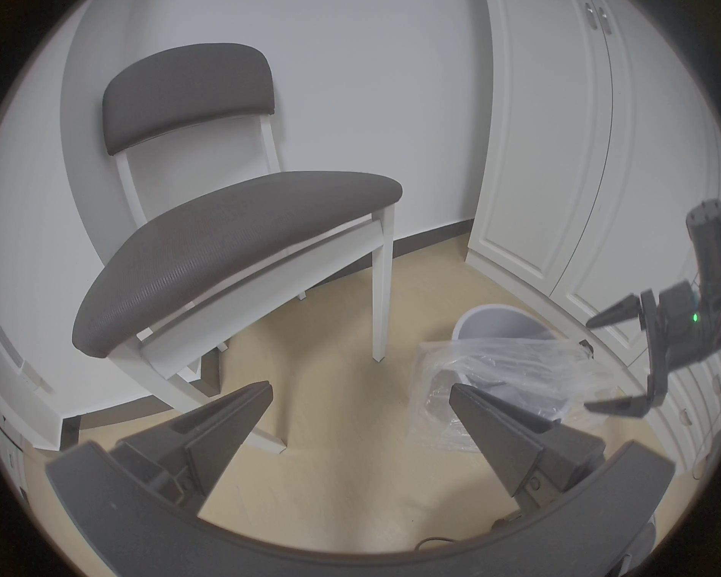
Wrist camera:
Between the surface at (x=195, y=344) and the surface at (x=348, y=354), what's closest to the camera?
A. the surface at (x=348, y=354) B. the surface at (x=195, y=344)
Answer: B.
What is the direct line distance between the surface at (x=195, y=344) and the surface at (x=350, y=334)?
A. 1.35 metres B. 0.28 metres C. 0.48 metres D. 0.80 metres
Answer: C.
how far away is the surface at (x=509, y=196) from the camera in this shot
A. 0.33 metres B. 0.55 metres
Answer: B.
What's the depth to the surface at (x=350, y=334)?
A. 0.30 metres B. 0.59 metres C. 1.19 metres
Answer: B.
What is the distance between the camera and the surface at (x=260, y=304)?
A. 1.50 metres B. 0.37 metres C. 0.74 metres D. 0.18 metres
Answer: D.
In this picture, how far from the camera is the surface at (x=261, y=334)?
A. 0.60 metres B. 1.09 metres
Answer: A.
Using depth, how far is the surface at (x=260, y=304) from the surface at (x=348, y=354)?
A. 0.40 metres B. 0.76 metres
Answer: A.
